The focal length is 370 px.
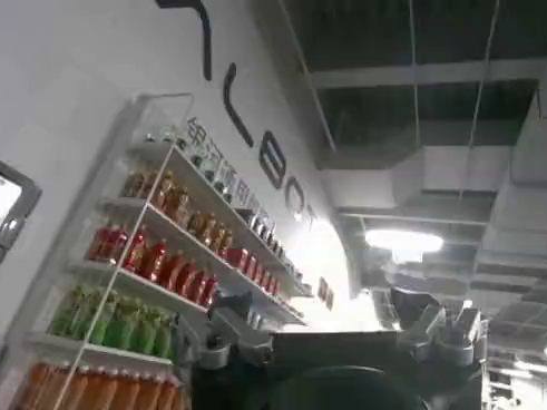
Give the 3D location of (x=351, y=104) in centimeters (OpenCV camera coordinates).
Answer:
(110.7, -141.6, 514.2)

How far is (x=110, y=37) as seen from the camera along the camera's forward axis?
1.96 metres

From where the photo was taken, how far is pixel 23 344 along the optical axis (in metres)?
1.64

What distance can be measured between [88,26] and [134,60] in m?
0.29

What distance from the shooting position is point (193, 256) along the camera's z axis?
7.709ft

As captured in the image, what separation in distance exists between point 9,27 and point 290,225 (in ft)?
10.35

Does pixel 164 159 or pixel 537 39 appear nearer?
pixel 164 159

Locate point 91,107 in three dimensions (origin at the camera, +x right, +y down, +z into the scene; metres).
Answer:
(-0.885, -0.476, 1.897)

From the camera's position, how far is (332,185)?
5.36m

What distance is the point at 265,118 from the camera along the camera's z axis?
11.828ft

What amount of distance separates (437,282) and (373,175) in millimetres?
3577

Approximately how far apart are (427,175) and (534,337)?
4.31 meters

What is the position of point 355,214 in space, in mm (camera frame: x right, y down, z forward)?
(1356, 156, 5937)

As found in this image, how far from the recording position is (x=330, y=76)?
417.9cm

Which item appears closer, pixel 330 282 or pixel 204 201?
pixel 204 201

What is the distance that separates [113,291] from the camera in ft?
6.18

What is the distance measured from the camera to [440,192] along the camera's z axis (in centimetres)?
561.7

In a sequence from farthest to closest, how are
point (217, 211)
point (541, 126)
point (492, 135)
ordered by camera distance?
point (492, 135) → point (541, 126) → point (217, 211)

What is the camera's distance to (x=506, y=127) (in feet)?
14.19

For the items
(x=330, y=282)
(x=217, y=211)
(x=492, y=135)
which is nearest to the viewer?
(x=217, y=211)

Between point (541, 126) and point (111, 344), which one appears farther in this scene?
point (541, 126)

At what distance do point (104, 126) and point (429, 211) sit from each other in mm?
4870

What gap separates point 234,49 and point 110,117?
1.38 meters
